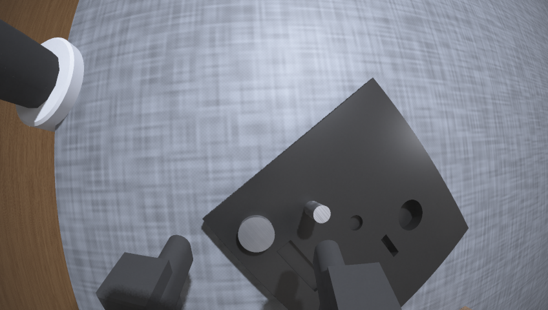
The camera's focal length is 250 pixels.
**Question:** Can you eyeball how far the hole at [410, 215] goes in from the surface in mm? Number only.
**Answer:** 13

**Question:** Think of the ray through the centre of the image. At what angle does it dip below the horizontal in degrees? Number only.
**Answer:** 83

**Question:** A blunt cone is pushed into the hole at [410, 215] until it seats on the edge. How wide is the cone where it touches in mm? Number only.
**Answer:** 26

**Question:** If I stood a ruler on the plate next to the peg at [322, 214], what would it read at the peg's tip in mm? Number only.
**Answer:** 26

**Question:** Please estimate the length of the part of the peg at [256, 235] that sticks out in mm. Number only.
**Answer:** 8

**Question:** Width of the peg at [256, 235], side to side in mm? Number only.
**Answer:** 24

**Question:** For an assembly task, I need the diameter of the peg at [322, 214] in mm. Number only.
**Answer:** 11

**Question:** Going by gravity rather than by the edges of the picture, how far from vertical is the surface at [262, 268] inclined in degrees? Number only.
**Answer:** 90

